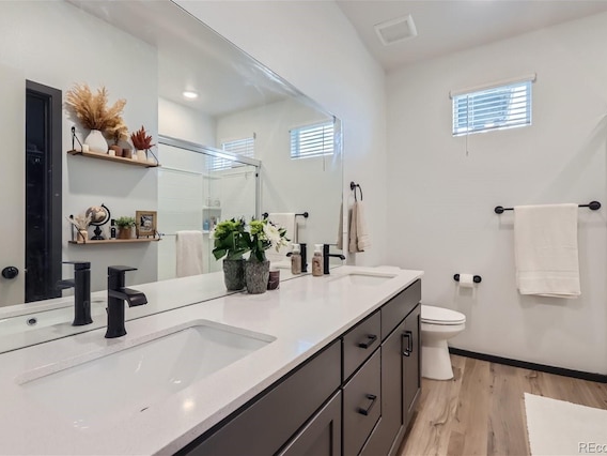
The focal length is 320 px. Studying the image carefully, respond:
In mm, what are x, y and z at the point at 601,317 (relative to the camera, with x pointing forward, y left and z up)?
(2291, -2130, -638)

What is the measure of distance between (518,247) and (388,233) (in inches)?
41.9

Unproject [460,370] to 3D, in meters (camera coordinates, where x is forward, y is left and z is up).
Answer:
(2.48, -1.21, -1.10)

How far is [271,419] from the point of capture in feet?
2.10

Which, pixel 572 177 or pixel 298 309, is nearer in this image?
pixel 298 309

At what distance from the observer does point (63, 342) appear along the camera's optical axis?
79 centimetres

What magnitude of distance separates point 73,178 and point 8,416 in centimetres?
59

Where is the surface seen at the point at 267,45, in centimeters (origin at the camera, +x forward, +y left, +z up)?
(159, 18, 90)

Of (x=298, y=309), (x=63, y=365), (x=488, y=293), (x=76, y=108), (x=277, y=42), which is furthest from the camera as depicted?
(x=488, y=293)

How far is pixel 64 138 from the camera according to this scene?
2.79 ft

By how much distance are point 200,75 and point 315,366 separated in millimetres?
1141

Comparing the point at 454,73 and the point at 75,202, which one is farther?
the point at 454,73

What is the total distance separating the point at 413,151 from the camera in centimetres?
298

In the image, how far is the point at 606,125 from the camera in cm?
226

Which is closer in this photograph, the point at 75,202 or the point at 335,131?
the point at 75,202

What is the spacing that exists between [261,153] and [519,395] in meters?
2.26

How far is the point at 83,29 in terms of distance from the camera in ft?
2.91

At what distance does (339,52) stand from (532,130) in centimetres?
162

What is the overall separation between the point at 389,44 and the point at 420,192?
4.18 ft

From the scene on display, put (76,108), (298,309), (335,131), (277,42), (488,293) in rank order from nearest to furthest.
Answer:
1. (76,108)
2. (298,309)
3. (277,42)
4. (335,131)
5. (488,293)

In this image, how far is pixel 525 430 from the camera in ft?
5.76

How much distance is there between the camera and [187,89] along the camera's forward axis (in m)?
1.20

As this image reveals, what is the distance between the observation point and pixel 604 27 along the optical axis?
7.41ft
